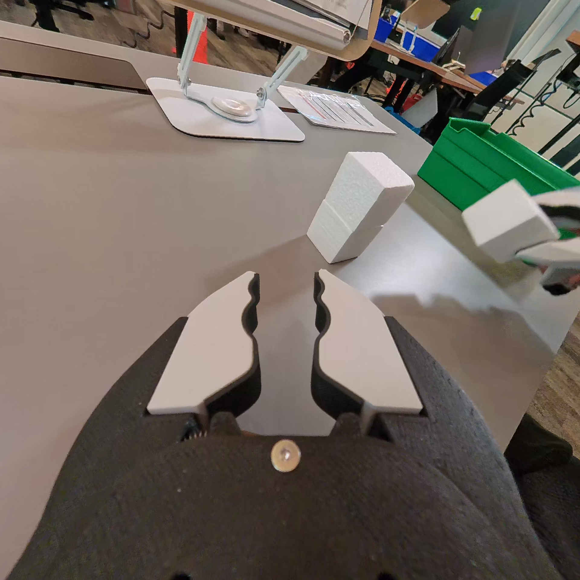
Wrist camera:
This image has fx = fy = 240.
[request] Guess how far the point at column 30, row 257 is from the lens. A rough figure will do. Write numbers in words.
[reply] seventeen centimetres
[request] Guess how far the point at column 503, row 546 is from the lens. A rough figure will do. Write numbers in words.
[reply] four centimetres
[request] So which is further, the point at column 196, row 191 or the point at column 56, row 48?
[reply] the point at column 56, row 48
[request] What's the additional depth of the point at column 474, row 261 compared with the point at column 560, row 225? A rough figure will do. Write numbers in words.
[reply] eleven centimetres
